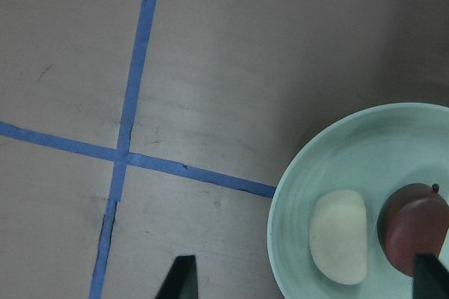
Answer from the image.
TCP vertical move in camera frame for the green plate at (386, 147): Up
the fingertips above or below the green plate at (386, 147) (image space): Below
